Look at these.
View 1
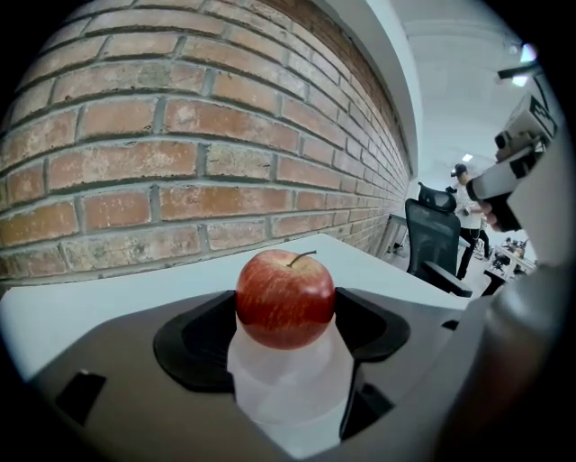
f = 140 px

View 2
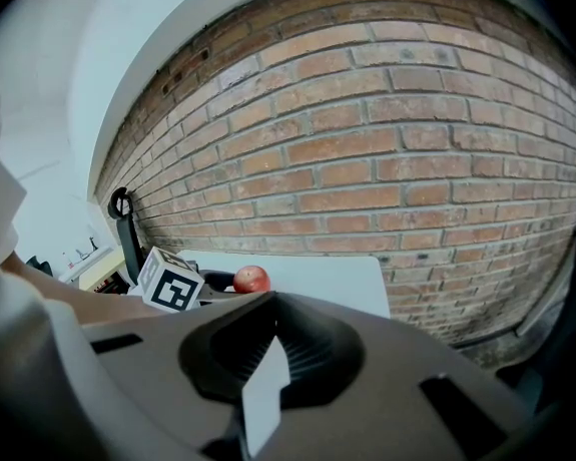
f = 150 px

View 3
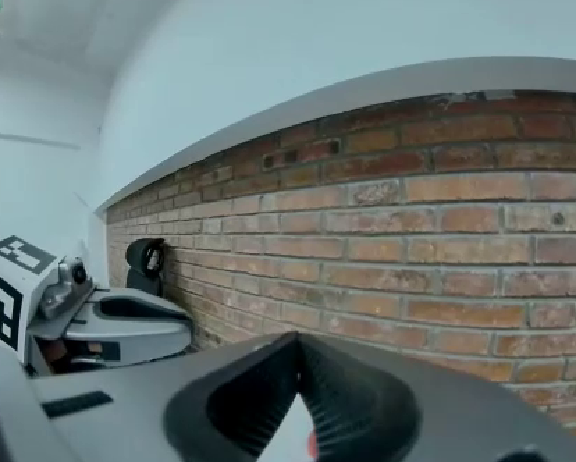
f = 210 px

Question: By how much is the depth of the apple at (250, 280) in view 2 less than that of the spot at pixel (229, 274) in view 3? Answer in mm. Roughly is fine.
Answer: 355 mm

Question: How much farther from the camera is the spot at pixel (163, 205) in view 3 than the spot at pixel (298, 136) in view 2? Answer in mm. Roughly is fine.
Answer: 656 mm

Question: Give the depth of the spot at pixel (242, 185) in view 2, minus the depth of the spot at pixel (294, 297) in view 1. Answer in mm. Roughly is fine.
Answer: 314 mm

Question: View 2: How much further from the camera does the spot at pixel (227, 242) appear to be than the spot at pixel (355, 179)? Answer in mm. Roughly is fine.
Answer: 216 mm

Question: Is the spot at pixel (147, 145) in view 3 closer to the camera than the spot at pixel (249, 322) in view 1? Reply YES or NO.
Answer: NO

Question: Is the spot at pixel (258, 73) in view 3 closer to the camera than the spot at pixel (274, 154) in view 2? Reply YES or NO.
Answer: NO

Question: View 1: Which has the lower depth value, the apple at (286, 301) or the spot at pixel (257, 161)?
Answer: the apple at (286, 301)

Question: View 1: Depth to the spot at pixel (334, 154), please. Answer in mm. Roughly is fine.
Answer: 324 mm

